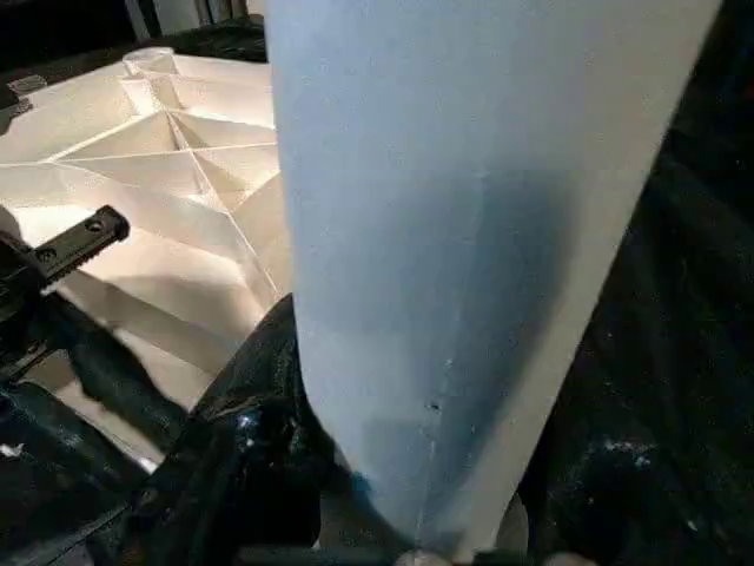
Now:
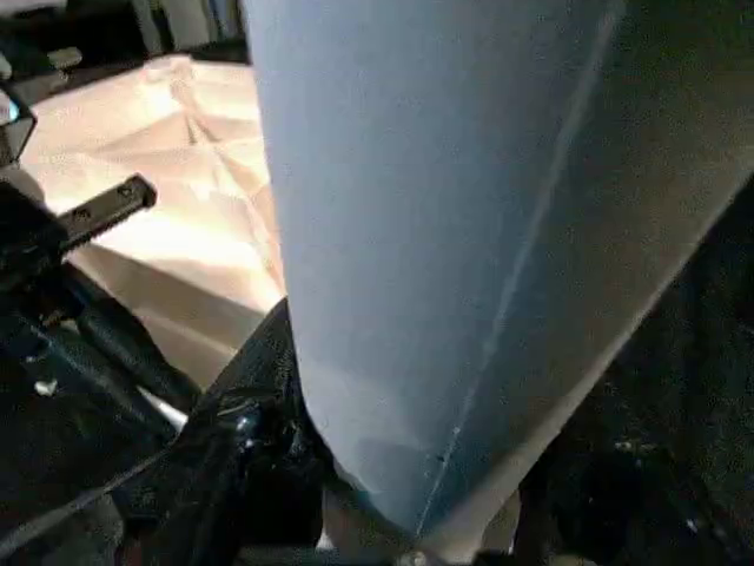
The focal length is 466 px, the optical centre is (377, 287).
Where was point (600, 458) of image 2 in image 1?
on the gripper
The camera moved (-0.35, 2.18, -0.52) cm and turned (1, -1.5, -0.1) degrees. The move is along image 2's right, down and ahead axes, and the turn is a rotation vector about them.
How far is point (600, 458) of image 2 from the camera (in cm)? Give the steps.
Same point in image 1: it moves with the camera, so can't triangulate
Estimated depth ≈ 6.7 cm
